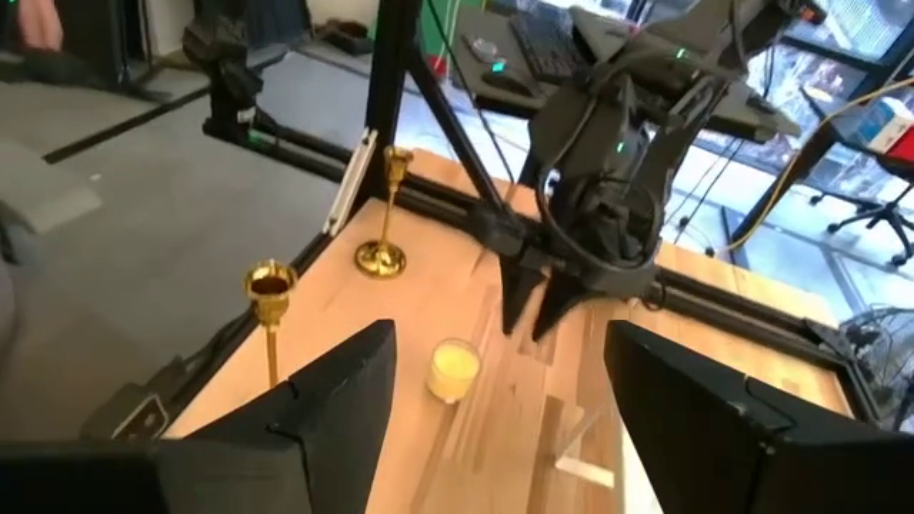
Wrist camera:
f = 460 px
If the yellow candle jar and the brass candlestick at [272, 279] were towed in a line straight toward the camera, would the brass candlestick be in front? yes
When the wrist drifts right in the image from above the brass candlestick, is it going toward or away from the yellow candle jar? toward
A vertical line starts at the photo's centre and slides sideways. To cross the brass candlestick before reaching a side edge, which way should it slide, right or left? left
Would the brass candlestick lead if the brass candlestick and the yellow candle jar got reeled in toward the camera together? yes
